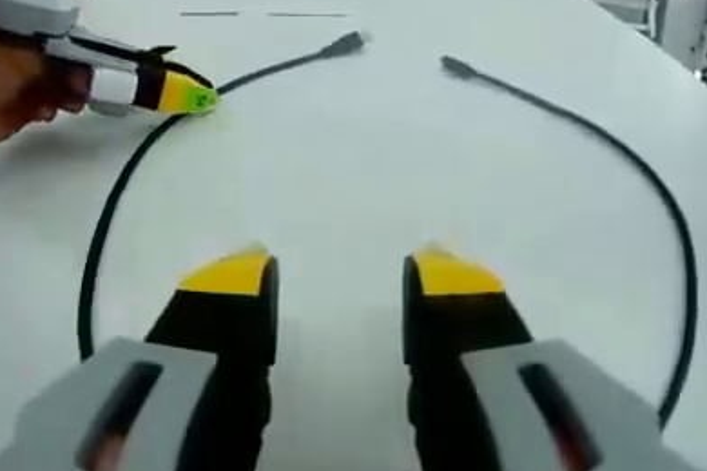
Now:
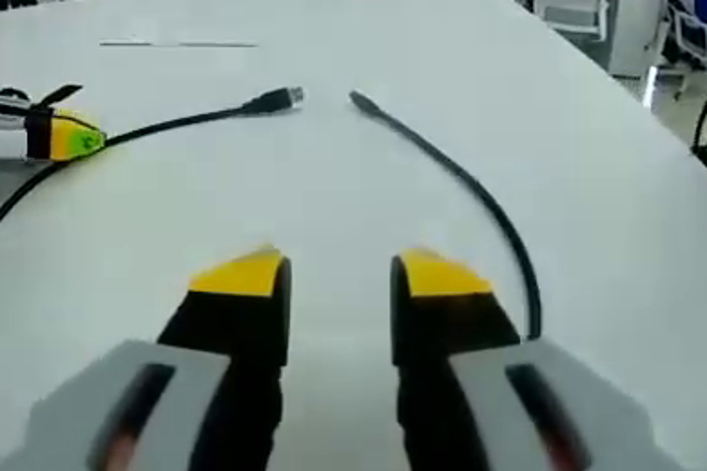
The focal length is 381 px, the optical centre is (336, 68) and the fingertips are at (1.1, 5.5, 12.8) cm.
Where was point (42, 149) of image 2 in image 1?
[151, 98]
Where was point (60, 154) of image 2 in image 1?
[172, 107]
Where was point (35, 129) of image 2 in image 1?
[145, 76]
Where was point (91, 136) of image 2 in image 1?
[206, 95]
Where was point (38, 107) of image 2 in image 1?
[149, 55]
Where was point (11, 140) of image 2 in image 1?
[119, 83]
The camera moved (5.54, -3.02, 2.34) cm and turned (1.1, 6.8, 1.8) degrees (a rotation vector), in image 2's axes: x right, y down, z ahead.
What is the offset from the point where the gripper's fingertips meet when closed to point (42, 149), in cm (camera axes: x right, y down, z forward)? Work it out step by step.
Match in image 1: (151, 98)
Lens distortion: too large to triangulate
Depth by eye ≈ 20.5 cm
Right of the camera ≈ -20.7 cm
Down from the camera ≈ 5.7 cm
From the fingertips = (right, down, depth) − fingertips = (-20.7, 5.7, 20.5) − (1.1, 5.5, 12.8) = (-21.8, 0.2, 7.7) cm
Between the fingers? no
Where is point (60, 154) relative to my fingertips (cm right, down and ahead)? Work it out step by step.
Match in image 1: (172, 107)
Lens distortion: too large to triangulate
Depth by eye ≈ 21.7 cm
Right of the camera ≈ -19.9 cm
Down from the camera ≈ 6.2 cm
From the fingertips = (right, down, depth) − fingertips = (-19.9, 6.2, 21.7) − (1.1, 5.5, 12.8) = (-21.0, 0.7, 8.9) cm
Between the fingers? no
